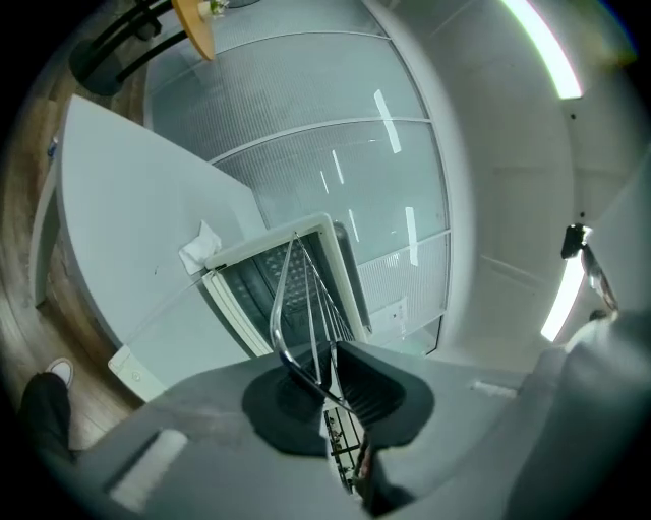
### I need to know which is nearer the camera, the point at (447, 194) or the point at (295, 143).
In this photo, of the point at (447, 194) and the point at (295, 143), the one closer to the camera is the point at (295, 143).

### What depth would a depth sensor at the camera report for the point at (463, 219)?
The depth of the point at (463, 219) is 130.7 cm.

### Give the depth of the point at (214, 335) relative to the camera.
Looking through the camera, the point at (214, 335) is about 21.6 cm away.

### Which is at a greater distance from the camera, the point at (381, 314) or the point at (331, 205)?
Between the point at (381, 314) and the point at (331, 205), the greater distance from the camera belongs to the point at (381, 314).

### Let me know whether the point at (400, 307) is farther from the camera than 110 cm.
yes

